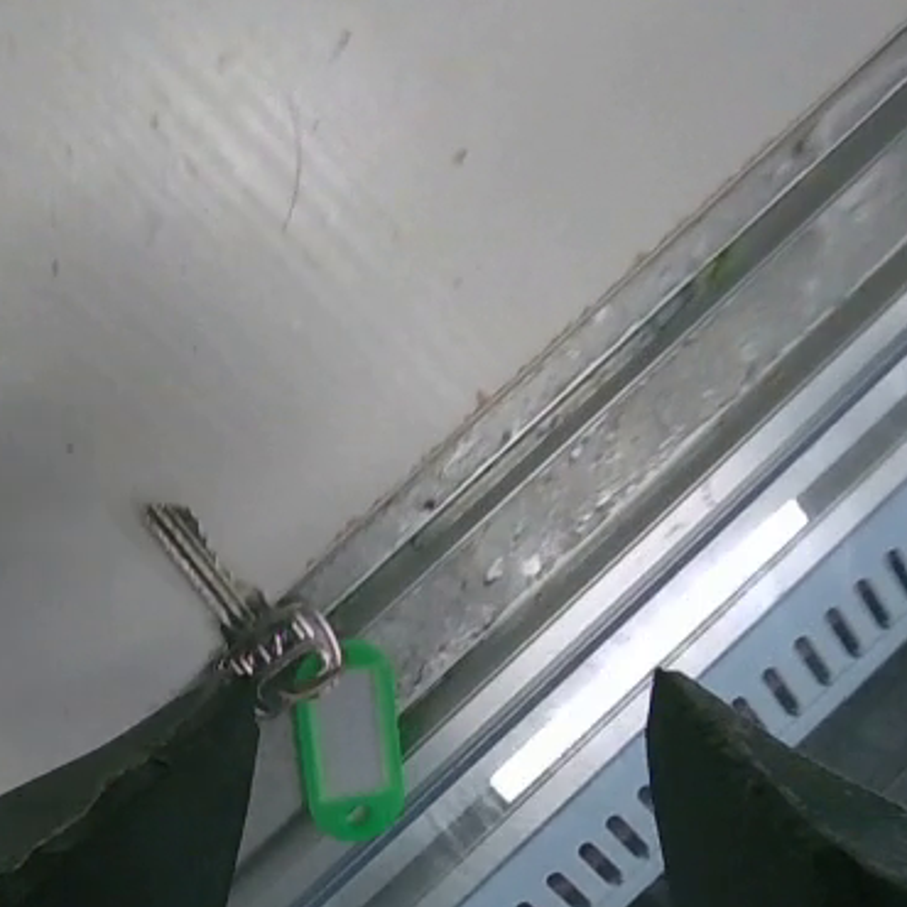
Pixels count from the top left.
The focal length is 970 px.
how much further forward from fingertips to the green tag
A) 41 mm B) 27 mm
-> B
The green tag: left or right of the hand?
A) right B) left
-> B
